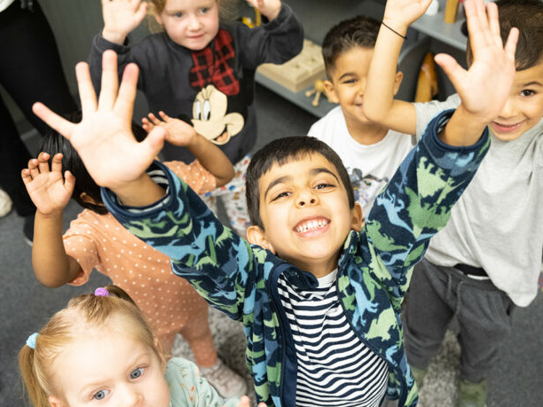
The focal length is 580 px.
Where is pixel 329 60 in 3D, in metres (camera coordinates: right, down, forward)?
(0.13, -0.32, 1.30)

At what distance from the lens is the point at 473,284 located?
126 cm

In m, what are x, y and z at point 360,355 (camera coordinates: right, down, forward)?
(0.15, 0.25, 0.93)

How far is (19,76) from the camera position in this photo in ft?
5.88

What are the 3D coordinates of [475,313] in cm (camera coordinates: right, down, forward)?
(47, 25, 129)

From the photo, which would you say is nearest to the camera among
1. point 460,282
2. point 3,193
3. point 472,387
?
point 460,282

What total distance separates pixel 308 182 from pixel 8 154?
1.47 m

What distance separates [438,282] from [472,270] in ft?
0.32

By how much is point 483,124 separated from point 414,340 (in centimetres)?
95

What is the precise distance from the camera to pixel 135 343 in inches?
32.6

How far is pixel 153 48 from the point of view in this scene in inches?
57.5

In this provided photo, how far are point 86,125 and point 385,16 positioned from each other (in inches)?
20.5

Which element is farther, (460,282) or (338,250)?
(460,282)

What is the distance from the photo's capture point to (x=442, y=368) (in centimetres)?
164

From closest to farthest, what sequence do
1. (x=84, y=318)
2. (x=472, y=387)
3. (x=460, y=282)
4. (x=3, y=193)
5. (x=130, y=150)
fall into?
(x=130, y=150), (x=84, y=318), (x=460, y=282), (x=472, y=387), (x=3, y=193)

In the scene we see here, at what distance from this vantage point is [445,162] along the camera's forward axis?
0.68 meters

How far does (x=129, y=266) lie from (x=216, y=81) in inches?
21.3

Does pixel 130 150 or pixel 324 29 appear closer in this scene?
pixel 130 150

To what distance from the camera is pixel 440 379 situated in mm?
1619

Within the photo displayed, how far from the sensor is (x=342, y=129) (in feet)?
4.24

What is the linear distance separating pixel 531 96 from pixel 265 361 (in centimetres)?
65

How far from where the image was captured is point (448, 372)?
1633 mm

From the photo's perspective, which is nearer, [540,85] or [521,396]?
[540,85]
